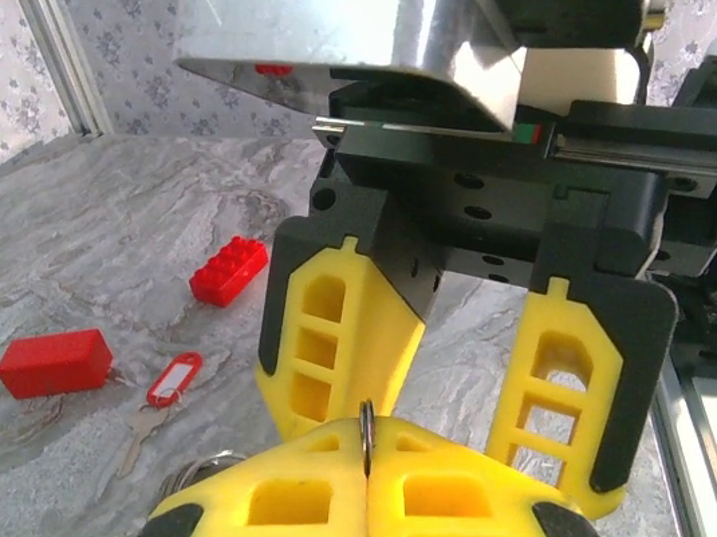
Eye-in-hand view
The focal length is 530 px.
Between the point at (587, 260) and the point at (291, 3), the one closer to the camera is the point at (291, 3).
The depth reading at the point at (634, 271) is 3.8 inches.
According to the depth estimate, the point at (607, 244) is 3.9 inches from the camera.
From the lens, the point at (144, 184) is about 23.3 inches away.
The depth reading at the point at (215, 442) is 12.4 inches.
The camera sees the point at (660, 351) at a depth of 3.7 inches.
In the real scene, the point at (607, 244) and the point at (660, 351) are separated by 0.8 inches, point to point.
